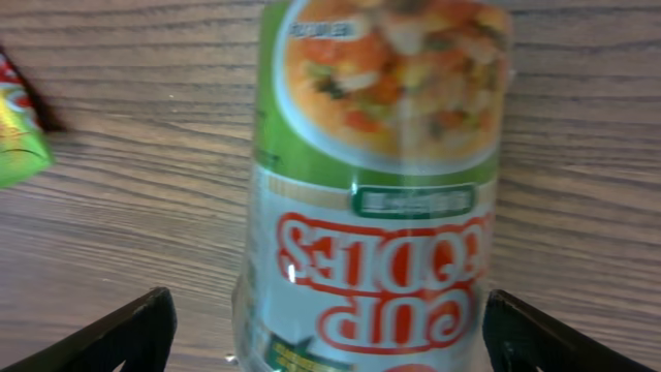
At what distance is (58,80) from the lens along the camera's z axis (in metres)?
0.164

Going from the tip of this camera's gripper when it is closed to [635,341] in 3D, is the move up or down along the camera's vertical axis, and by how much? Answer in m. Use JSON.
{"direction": "down", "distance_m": 0.046}

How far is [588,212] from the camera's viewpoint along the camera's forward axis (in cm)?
14.7

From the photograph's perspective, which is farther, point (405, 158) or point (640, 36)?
point (640, 36)

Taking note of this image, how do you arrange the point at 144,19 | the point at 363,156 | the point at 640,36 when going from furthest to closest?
1. the point at 144,19
2. the point at 640,36
3. the point at 363,156

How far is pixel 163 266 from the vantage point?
0.209 metres

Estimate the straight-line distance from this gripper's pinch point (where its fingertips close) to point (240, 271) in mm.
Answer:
119

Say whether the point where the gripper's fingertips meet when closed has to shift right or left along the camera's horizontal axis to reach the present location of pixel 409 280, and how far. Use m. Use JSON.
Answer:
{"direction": "right", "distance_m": 0.019}

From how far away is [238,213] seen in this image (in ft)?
0.593

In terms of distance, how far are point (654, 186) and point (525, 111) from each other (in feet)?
0.209

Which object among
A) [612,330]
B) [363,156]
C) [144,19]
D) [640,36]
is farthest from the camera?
[612,330]

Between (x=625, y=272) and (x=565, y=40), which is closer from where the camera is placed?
(x=565, y=40)

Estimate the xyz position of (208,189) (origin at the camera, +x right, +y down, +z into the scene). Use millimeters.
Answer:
(-63, 3, 177)

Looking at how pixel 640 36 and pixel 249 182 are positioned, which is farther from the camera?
pixel 249 182

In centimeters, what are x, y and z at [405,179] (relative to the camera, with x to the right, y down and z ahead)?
(1.8, -0.1, 7.6)

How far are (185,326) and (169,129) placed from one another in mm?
144

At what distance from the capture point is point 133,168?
0.590ft

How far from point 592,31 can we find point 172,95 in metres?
0.172

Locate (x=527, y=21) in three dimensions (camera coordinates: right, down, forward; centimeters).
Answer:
(7.2, -5.9, 12.0)

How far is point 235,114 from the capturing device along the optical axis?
6.13 inches

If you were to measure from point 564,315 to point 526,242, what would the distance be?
0.172ft

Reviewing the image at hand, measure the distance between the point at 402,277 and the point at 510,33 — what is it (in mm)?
97

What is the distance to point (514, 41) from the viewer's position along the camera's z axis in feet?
0.403

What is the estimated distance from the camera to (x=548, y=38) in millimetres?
122

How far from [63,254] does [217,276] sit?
4.37 inches

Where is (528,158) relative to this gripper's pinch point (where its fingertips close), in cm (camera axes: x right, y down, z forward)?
(8.6, -4.6, 4.7)

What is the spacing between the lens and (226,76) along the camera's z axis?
14.8 centimetres
